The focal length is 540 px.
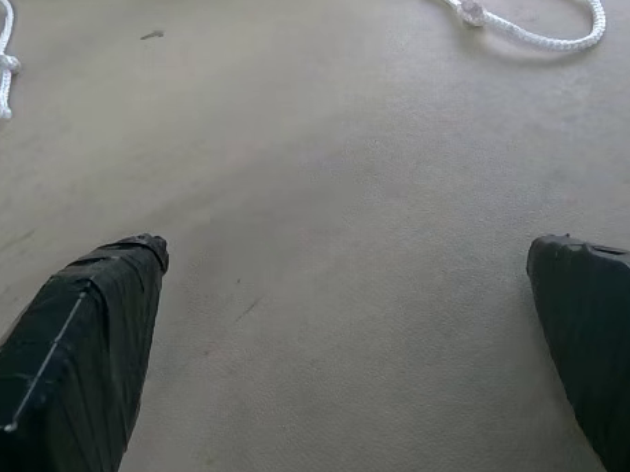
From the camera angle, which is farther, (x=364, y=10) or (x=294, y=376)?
(x=364, y=10)

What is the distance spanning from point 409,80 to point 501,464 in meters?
0.101

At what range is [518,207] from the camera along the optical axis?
0.395 ft

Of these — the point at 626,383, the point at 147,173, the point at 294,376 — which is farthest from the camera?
the point at 147,173

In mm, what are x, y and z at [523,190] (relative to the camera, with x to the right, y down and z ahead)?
(47, -10, 123)

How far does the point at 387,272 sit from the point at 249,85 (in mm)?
75

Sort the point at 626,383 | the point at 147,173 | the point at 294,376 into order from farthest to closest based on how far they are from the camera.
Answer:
the point at 147,173, the point at 294,376, the point at 626,383

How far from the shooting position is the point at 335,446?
93 millimetres

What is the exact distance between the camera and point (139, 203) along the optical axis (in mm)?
131

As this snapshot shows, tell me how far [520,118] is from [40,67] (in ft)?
0.499

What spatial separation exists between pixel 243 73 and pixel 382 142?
5.2 centimetres

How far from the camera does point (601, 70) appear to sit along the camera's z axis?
145mm

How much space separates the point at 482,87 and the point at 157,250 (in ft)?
0.328

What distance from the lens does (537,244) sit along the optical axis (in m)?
0.095

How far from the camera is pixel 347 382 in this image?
9.9 centimetres

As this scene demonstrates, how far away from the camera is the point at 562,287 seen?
8.8cm

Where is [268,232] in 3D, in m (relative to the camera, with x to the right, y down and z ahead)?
(-0.011, -0.001, 0.122)

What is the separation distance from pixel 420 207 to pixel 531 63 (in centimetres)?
6.1

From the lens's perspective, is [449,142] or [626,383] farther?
[449,142]

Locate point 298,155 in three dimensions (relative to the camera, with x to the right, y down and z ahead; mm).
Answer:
(-4, -20, 136)

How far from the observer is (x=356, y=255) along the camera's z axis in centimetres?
11.6

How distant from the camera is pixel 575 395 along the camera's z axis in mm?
83
